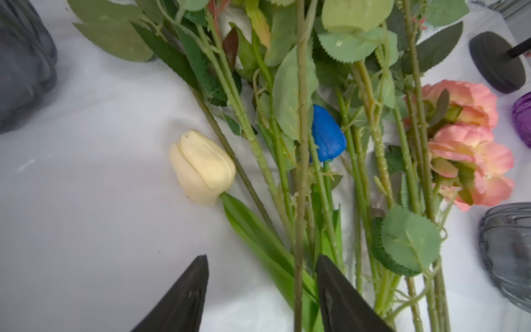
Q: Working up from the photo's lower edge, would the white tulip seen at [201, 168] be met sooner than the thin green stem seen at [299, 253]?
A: no
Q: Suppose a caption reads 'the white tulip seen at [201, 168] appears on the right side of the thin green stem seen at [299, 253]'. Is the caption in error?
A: yes
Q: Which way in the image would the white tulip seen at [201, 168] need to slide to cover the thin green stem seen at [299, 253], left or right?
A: right
